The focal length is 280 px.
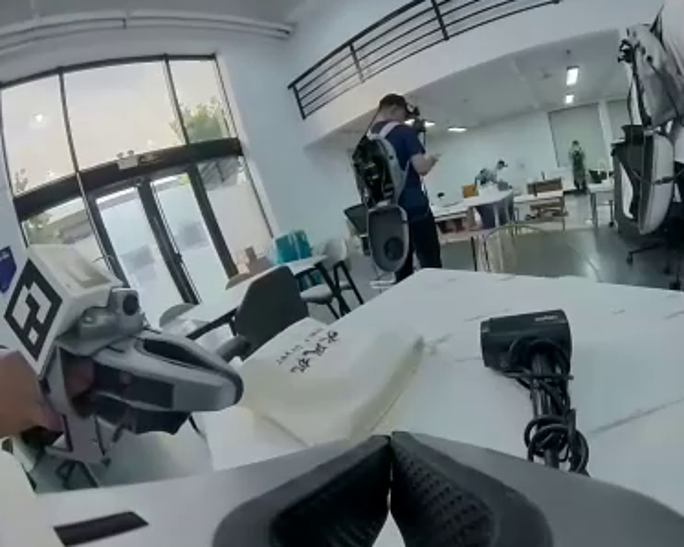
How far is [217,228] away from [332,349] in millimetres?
4630

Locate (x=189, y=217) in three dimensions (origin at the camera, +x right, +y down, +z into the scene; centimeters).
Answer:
(-241.0, -89.4, 422.4)

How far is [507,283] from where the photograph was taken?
557 millimetres

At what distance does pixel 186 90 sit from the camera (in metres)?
4.125

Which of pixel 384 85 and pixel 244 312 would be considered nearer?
pixel 244 312

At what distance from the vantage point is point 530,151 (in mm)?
5255

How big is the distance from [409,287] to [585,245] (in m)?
2.880

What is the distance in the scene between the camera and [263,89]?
483.3 cm

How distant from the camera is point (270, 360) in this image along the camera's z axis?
428 mm

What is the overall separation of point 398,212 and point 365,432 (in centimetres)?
162.4

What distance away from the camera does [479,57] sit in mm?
2940

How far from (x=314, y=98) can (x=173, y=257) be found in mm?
3816

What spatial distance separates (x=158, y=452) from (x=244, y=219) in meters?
3.903

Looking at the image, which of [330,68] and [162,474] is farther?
[330,68]

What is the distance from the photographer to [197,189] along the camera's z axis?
4286 mm

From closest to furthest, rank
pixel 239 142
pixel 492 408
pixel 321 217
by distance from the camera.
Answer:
pixel 492 408
pixel 239 142
pixel 321 217

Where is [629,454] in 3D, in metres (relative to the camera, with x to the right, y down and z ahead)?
(0.267, 0.171, 0.142)

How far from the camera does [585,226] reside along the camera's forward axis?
278.2cm

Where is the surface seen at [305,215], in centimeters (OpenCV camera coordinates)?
(-72.0, -111.8, 540.6)

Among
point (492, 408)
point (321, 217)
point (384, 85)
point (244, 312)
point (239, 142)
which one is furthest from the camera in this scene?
point (321, 217)

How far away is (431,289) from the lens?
684mm

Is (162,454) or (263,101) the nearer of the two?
(162,454)

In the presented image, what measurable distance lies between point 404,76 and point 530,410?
15.669 feet
